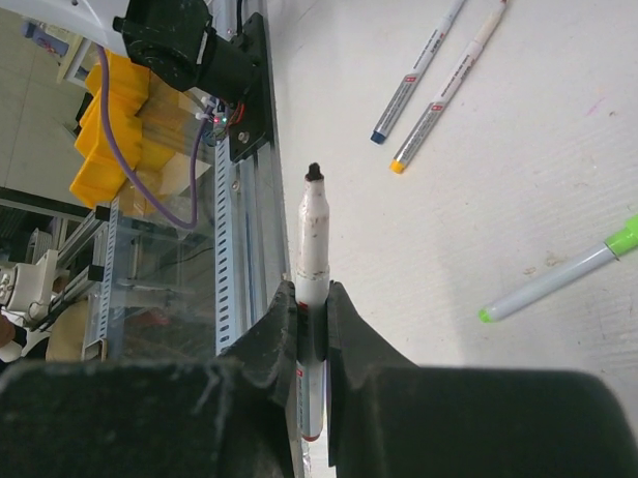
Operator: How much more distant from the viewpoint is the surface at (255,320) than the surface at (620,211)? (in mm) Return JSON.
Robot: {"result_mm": 192}
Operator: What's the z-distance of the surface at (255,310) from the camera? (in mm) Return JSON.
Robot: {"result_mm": 389}
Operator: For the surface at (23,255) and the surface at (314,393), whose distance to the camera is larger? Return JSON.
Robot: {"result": "surface at (23,255)"}
